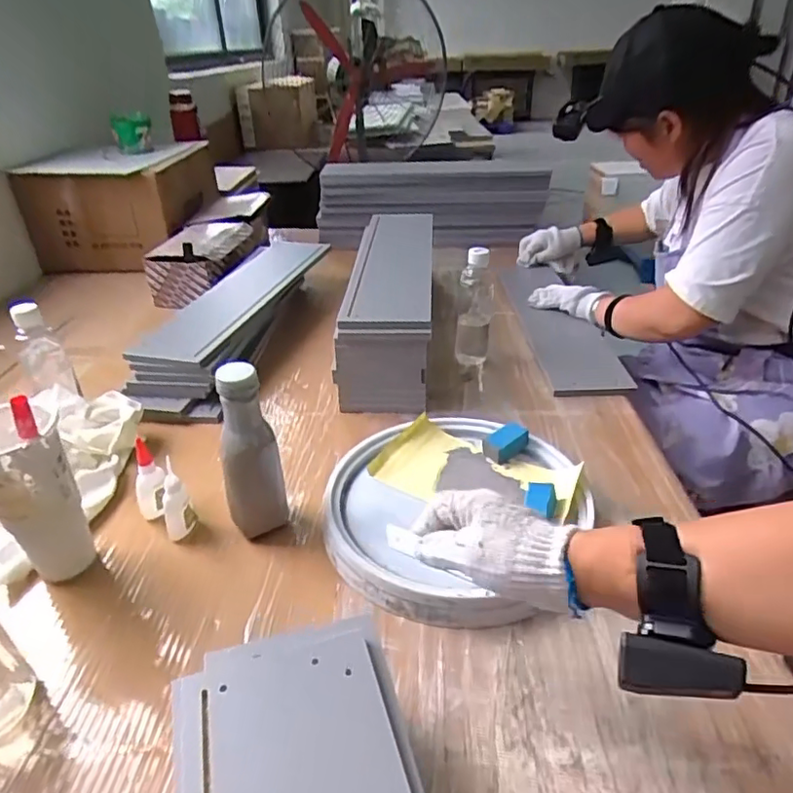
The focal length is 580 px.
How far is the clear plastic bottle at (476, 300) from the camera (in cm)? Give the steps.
Edge pixels: (479, 246), (470, 367)
Physical size ≈ 19.8 cm
Apparent size = √((479 - 470)² + (367 - 246)²) = 121 px
Distance = focal length × physical size / apparent size = 580 × 19.8 / 121 = 94.9 cm
